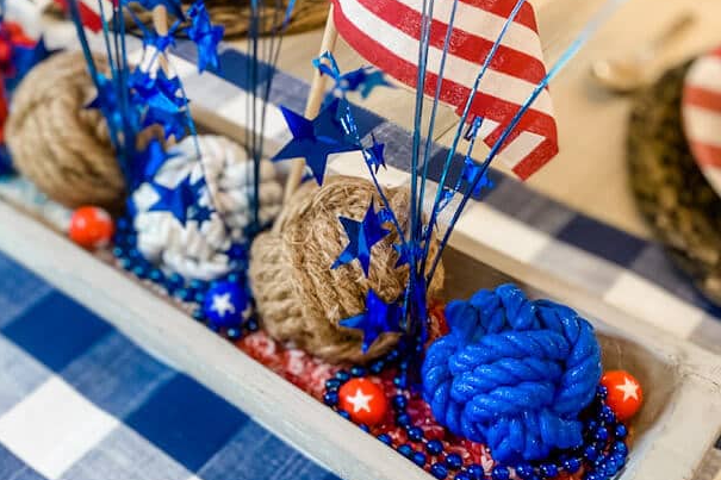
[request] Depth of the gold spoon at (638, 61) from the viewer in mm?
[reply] 921
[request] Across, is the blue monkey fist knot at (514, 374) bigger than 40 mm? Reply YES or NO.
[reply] YES.
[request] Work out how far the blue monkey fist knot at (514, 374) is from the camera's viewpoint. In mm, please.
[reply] 601
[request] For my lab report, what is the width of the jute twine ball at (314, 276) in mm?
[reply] 90
